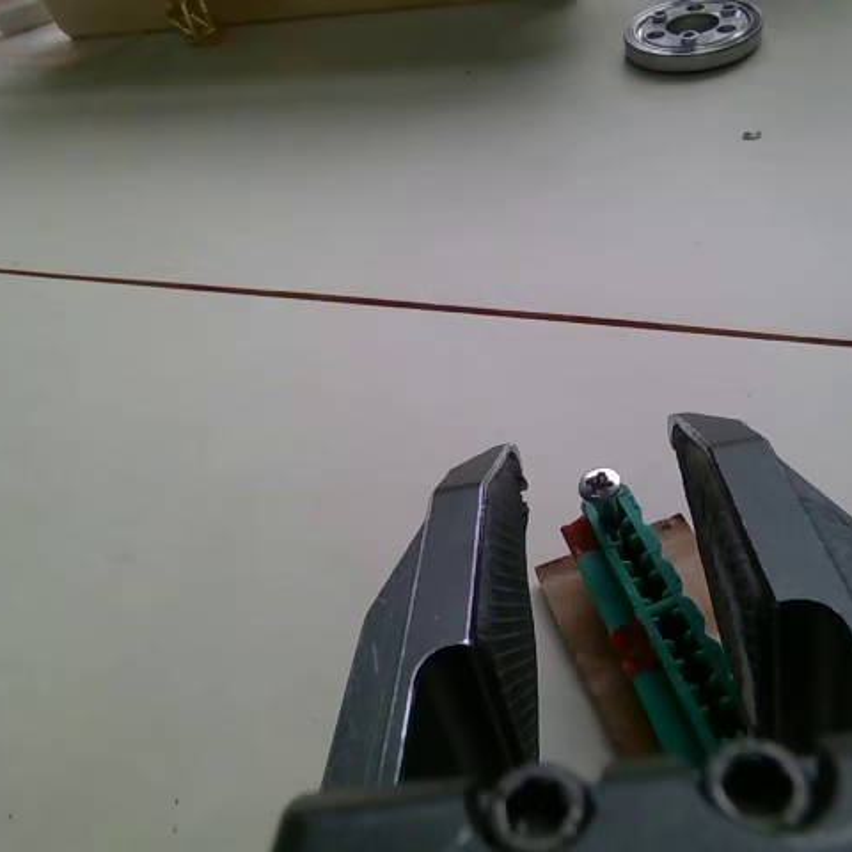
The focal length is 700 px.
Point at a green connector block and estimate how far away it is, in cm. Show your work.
Location: (675, 664)
Opposite edges: (616, 646), (694, 607)
Size in the image = sqrt((694 - 616)**2 + (646 - 607)**2) = 87 px
Actual size ~ 1.3 cm
Depth = focal length * actual size / size in the image = 700 * 1.3 / 87 = 10.5 cm
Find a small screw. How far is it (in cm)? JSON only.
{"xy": [600, 483], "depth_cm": 11.2}
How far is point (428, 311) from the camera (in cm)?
16.8
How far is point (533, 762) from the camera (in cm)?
7.1
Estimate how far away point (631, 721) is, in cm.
10.5
